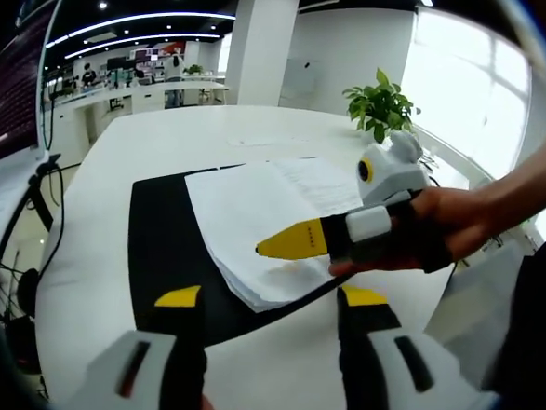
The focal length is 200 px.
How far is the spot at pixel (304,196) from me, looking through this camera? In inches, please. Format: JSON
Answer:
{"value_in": 14.2}
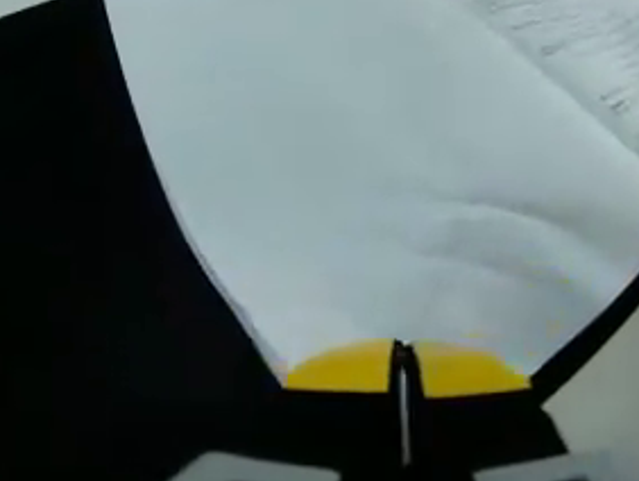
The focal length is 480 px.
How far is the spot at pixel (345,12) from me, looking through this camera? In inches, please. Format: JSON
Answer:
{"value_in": 9.5}
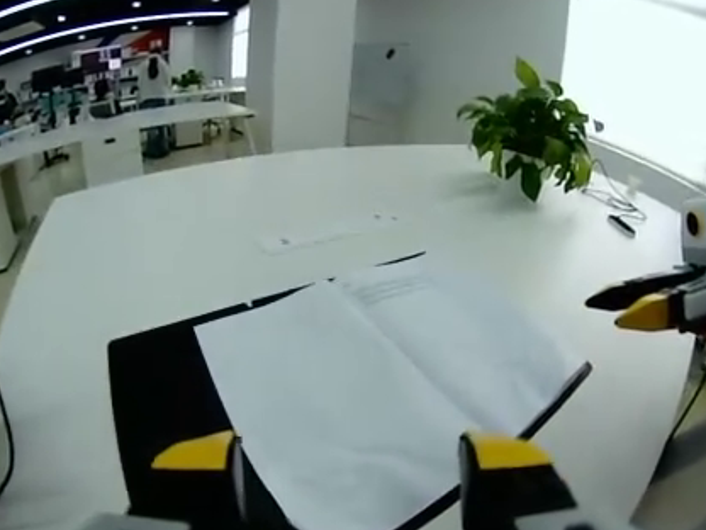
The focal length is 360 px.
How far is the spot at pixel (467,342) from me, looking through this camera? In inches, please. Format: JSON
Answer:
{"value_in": 15.1}
